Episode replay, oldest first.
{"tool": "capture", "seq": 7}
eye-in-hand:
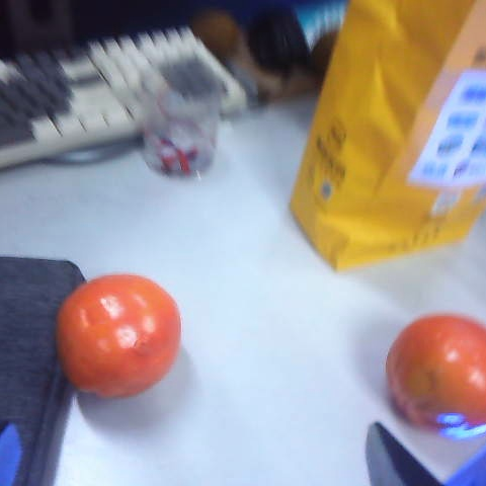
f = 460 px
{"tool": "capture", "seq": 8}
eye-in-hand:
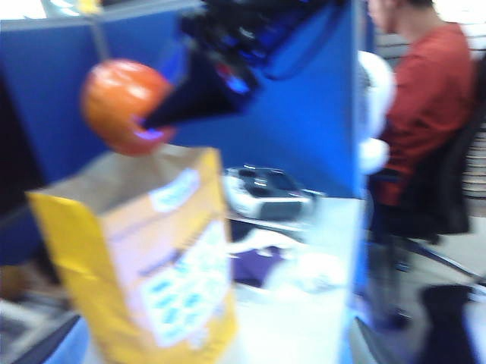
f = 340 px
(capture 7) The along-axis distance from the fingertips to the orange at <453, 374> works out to 0.133 metres.
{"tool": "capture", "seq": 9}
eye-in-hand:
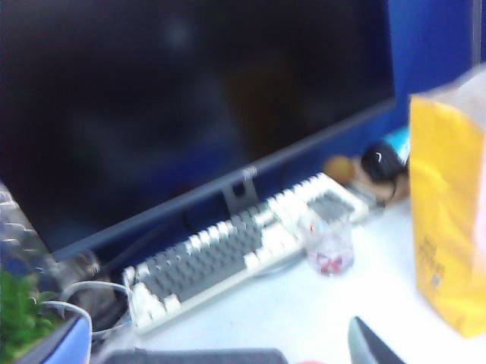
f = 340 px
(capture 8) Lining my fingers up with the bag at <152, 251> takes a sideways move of 0.078 metres to the left.
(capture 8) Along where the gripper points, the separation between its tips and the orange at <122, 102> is 0.200 metres.
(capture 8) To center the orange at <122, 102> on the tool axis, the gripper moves 0.091 metres to the left and 0.004 metres up.
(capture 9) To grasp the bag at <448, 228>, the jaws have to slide right.
